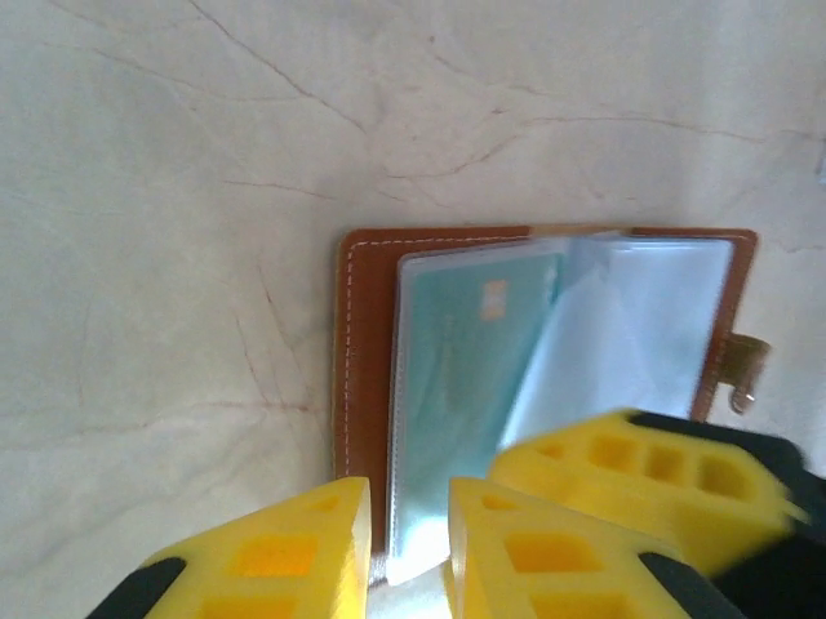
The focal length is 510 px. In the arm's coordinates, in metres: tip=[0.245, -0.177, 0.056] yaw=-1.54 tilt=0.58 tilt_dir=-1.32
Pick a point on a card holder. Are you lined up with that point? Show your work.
Card holder: at (365, 348)
Going straight down, the gripper lands at: (316, 405)
Gap right in the image ≈ 0.012 m
Gap up in the image ≈ 0.015 m
Image right, in the arm's axes = (cos(yaw), sin(yaw)) = (cos(-1.54), sin(-1.54)) = (0.031, -1.000)
Image up, in the arm's axes = (-sin(yaw), cos(yaw)) = (1.000, 0.031)
Move = gap right * image right + gap up * image up = 0.012 * (0.031, -1.000) + 0.015 * (1.000, 0.031) = (0.015, -0.012) m
Target = tip + move = (0.245, -0.177) + (0.015, -0.012) = (0.260, -0.189) m
Distance to move = sqrt(0.015^2 + (-0.012)^2) = 0.019 m
Lined up (within 0.02 m)? 0.019 < 0.02, so yes
